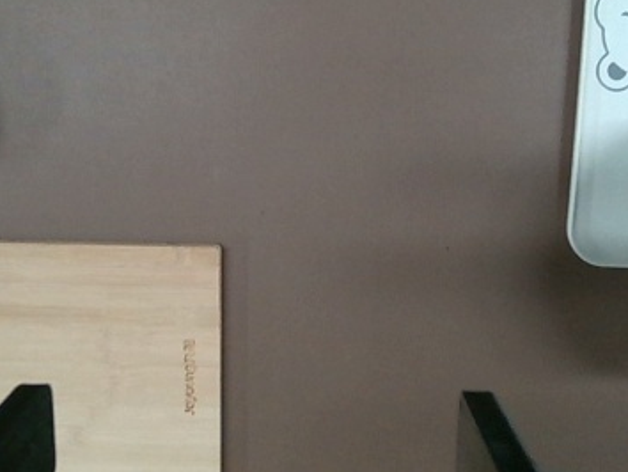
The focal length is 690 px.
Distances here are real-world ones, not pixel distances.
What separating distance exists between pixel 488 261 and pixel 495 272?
1.2cm

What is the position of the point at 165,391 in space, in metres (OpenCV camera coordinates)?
(-0.133, 0.138, 0.628)

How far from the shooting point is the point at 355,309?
2.065ft

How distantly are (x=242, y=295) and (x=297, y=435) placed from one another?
141 millimetres

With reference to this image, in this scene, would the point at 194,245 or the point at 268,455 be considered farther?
the point at 268,455

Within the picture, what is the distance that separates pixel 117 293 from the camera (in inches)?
24.00

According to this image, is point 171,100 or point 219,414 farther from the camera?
point 219,414

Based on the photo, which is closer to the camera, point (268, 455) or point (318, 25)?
point (318, 25)

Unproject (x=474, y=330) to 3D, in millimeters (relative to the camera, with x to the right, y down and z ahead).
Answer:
(145, 84, 635)

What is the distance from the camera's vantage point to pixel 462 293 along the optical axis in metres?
0.628

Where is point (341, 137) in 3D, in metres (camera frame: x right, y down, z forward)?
(0.024, -0.087, 0.600)

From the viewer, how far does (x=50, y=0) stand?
0.573 meters

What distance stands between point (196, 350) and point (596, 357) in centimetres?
36.2

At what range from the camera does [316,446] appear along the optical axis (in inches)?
25.69

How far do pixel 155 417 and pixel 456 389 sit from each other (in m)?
0.274

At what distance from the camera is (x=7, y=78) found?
58.5 cm

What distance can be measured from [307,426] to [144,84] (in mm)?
343

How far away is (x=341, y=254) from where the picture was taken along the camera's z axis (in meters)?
0.620

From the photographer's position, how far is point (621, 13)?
0.581m

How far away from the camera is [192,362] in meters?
0.623

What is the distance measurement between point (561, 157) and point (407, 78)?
15.3 cm
